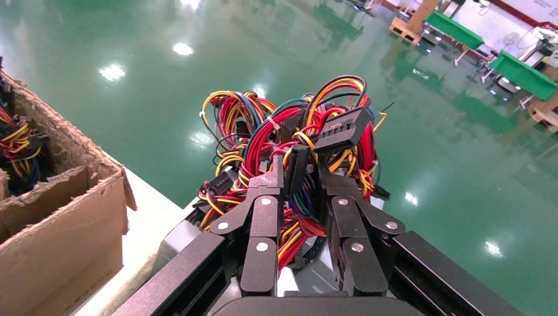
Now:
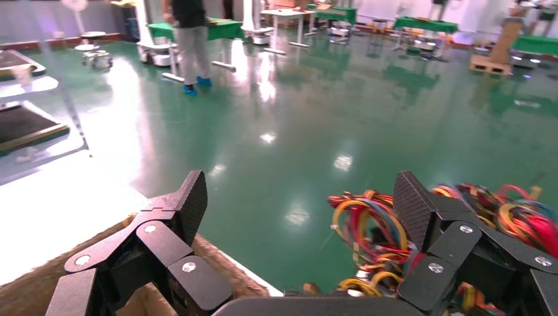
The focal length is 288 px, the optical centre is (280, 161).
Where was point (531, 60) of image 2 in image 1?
[435, 37]
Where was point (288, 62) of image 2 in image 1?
out of view
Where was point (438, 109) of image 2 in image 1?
[353, 60]
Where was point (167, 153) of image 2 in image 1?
[45, 32]
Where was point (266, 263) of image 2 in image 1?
[156, 173]
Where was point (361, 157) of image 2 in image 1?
[273, 88]
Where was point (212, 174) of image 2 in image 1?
[106, 72]
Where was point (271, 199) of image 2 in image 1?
[172, 111]
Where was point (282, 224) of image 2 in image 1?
[180, 138]
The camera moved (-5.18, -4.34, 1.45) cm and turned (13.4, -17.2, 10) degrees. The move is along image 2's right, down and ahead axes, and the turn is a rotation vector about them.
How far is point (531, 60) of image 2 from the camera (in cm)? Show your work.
Match in image 1: (435, 37)
Lens distortion: small
With the camera's turn undone = (435, 37) rotated by (-13.4, 17.2, -10) degrees = (525, 57)
Parallax in x = 525 − 531 = -6 px, too small to triangulate
Estimated depth ≈ 375.3 cm
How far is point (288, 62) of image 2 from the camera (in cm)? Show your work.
Match in image 1: out of view, so can't triangulate
Estimated depth ≈ 392.6 cm
